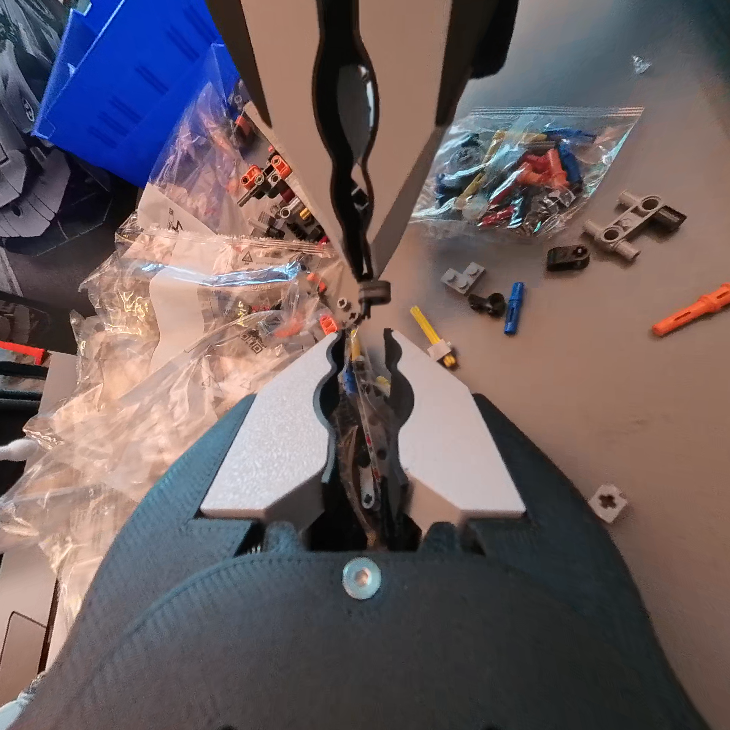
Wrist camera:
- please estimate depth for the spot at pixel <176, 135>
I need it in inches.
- 11.1 in
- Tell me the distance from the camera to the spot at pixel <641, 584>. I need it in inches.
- 4.1 in
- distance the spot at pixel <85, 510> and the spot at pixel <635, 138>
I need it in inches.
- 15.9 in
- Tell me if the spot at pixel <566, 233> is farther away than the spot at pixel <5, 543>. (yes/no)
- no
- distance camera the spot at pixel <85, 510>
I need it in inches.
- 9.2 in
